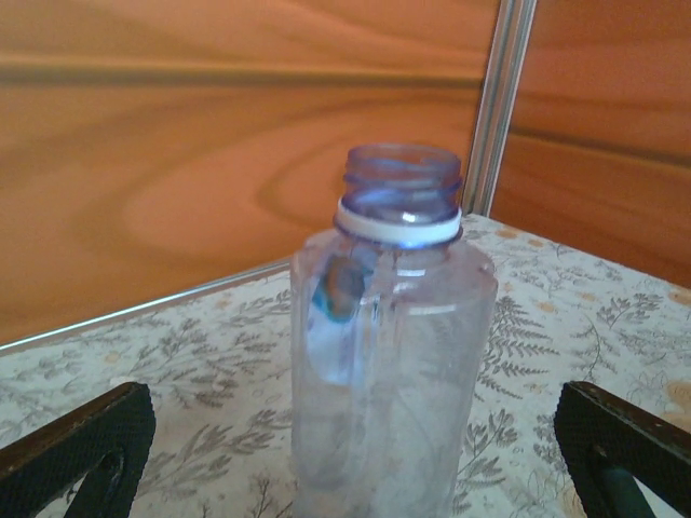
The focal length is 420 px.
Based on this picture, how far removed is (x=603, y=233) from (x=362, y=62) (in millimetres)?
376

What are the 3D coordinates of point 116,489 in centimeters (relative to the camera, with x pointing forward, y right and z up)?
(8.2, -4.5, -4.6)

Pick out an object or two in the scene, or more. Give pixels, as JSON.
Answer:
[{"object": "thread", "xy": [404, 173]}]

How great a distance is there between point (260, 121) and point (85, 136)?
15.2 cm

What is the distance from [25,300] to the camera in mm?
331

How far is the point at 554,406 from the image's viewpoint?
28.0cm

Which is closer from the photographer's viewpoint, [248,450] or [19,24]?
[248,450]

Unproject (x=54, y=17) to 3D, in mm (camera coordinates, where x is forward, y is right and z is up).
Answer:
(279, -195, 161)

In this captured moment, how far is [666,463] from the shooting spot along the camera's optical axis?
65mm

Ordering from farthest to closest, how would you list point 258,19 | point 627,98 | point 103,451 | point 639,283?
point 627,98 > point 639,283 > point 258,19 > point 103,451

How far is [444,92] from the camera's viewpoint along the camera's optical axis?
1.841ft

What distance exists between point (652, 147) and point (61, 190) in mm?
604

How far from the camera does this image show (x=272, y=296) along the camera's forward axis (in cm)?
38.6

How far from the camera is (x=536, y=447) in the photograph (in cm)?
24.9

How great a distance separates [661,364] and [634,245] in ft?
0.79

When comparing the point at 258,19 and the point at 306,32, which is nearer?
the point at 258,19

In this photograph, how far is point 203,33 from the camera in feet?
1.12

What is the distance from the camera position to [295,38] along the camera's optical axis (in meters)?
0.40
